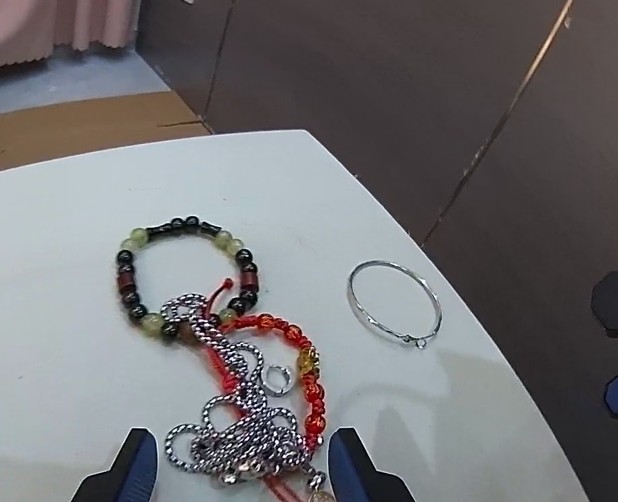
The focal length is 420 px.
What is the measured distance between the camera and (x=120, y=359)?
134 mm

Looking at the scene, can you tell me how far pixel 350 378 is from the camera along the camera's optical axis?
0.164 metres

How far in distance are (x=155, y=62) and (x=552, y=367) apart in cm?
148.0

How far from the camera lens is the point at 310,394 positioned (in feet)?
0.477

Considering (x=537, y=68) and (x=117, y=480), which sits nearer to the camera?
(x=117, y=480)

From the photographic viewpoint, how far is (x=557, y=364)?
0.487 m

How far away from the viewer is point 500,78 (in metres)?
0.495

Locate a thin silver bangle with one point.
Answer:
(396, 306)

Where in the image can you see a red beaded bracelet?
[308, 363]

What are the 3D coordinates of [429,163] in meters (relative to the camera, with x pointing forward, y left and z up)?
(0.620, -0.187, 0.138)

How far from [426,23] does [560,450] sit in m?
0.597

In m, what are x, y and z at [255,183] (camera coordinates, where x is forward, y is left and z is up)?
(0.234, 0.029, 0.039)

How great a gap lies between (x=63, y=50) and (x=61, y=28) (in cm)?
22.4

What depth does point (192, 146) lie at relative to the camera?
24.2 centimetres

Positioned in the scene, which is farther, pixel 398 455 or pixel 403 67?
pixel 403 67

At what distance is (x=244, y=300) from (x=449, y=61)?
1.787 feet

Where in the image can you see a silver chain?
[237, 441]

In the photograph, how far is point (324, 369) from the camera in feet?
0.532

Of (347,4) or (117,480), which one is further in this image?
(347,4)

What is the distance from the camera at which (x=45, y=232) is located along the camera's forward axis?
162mm

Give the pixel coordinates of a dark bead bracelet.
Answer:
[186, 228]
